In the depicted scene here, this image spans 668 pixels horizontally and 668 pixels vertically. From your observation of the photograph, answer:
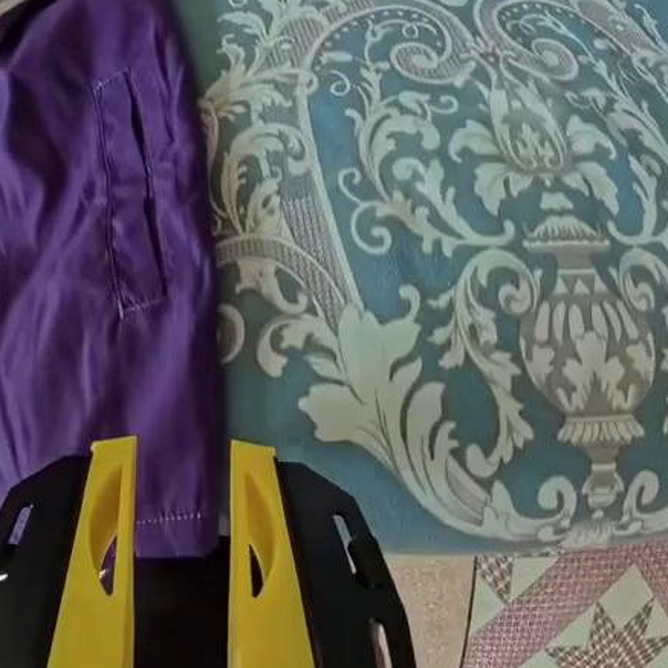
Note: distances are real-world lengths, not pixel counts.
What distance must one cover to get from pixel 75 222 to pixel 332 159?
13.4 centimetres

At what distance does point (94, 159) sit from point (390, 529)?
242mm

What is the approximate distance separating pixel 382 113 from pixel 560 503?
19.4 cm

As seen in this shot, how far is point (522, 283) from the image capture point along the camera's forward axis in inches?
7.40

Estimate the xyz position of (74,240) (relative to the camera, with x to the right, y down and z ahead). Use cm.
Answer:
(-12.8, -5.6, 19.6)

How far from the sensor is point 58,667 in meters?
0.041

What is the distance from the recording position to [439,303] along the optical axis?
0.191 meters

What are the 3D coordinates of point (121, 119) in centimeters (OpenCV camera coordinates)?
(-10.5, -12.6, 21.1)

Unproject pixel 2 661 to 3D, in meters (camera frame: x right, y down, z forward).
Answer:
(-0.048, 0.048, 0.037)

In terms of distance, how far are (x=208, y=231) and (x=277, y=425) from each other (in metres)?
0.099

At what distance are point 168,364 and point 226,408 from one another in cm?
3.4

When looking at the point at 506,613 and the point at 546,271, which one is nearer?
the point at 546,271

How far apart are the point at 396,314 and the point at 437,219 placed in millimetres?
48

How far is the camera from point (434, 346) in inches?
7.38

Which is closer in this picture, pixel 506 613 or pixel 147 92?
pixel 147 92

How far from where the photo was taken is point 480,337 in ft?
0.610

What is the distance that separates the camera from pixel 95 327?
0.186 metres

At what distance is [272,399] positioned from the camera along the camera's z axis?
191mm

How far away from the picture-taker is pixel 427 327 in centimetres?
18.9

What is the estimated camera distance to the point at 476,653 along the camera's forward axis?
0.623 meters
